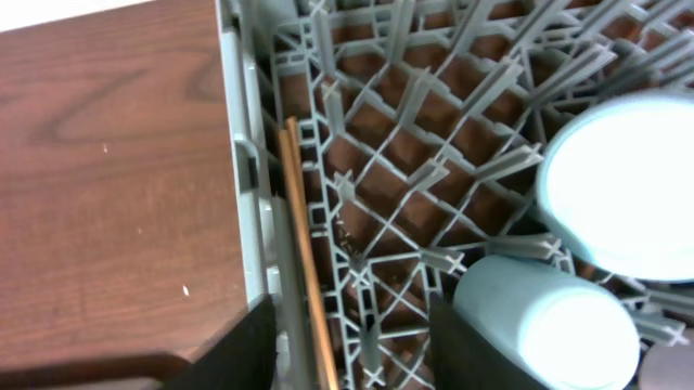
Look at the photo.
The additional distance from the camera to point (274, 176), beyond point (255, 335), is 18.7 cm.
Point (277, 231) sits 22.8 cm from the camera.
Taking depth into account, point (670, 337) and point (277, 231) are 22.4 cm apart.
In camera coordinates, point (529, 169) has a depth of 27.1 cm.
